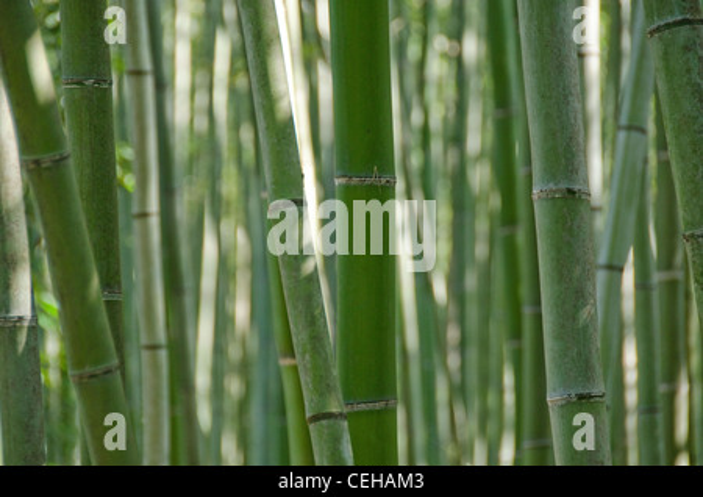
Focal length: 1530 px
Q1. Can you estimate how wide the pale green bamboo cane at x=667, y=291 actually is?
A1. 0.2 ft

